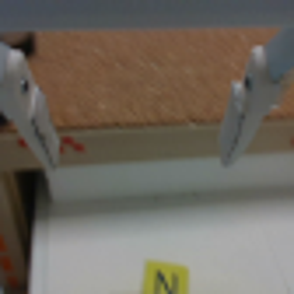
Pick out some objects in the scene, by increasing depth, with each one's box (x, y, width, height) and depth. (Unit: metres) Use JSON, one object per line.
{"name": "yellow sticky note", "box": [144, 262, 45, 32], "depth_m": 0.275}
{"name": "brown cardboard box", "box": [0, 175, 28, 115], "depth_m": 0.328}

